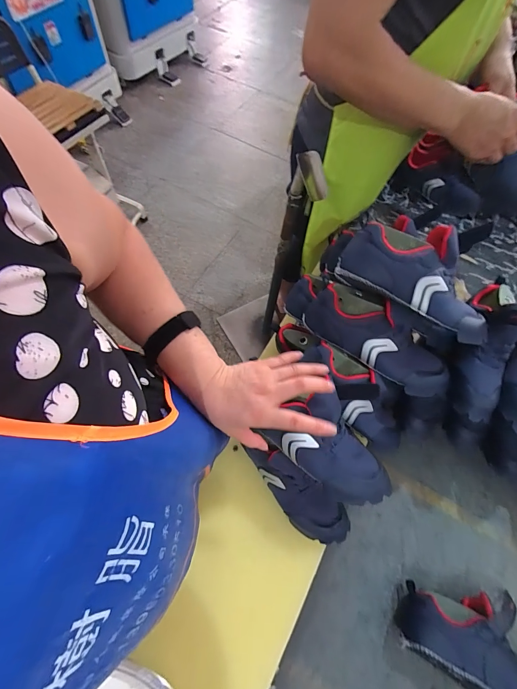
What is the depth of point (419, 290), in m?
0.436
